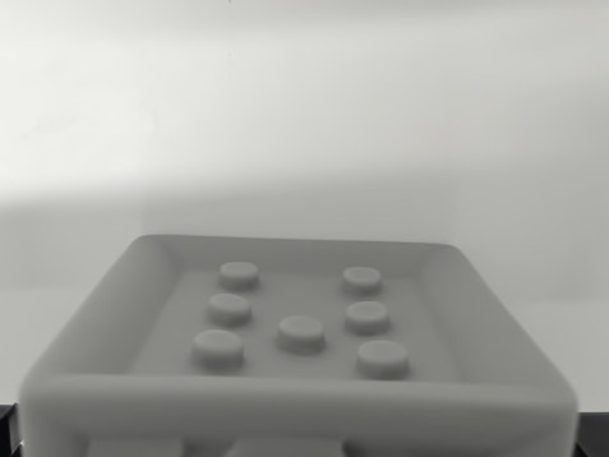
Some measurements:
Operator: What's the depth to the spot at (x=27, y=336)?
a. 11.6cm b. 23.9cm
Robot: a.
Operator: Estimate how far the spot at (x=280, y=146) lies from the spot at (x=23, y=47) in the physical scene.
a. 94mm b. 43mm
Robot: b.
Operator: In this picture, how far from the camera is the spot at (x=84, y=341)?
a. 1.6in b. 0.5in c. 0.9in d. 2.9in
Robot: d.
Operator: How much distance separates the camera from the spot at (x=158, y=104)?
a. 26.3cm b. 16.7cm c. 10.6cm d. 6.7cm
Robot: c.
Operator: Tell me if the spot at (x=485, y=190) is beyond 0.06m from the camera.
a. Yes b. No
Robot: a.
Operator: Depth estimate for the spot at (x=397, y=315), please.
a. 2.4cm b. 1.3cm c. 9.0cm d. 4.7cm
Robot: c.
